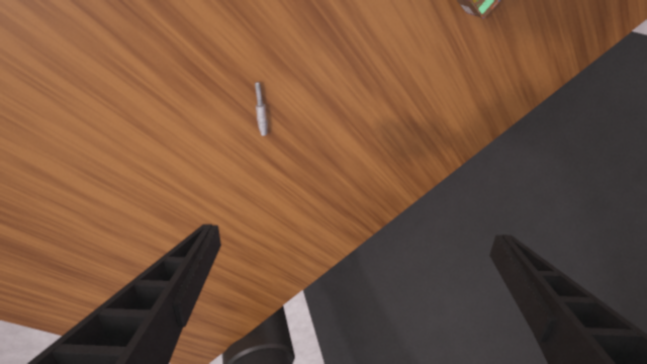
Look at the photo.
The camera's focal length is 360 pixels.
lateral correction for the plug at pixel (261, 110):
left
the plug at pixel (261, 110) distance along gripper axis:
15.7 cm
